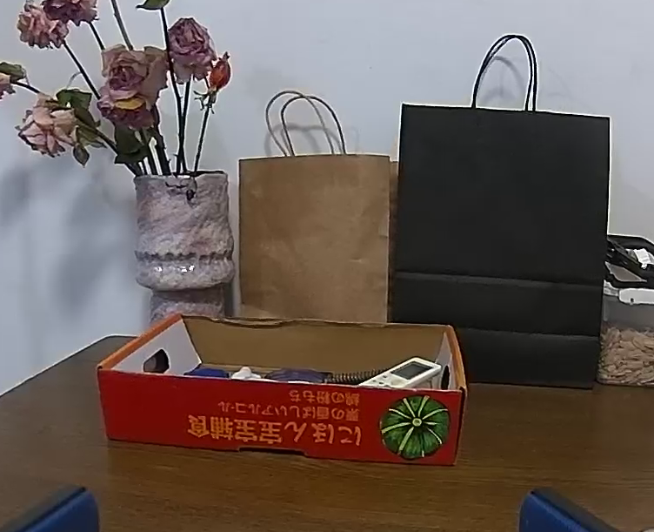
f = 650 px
[INFO] estimated depth of the point at (458, 392): 52 centimeters
[INFO] more remote of the point at (228, 221) and the point at (42, 427): the point at (228, 221)
[INFO] camera range to the point at (373, 34): 83 centimeters
[INFO] the point at (425, 318) range from camera: 76 centimeters
[INFO] the point at (132, 325) depth (from camera): 97 centimeters
[INFO] range to the point at (39, 441): 56 centimeters
[INFO] the point at (458, 392)–the point at (373, 34) distance: 53 centimeters
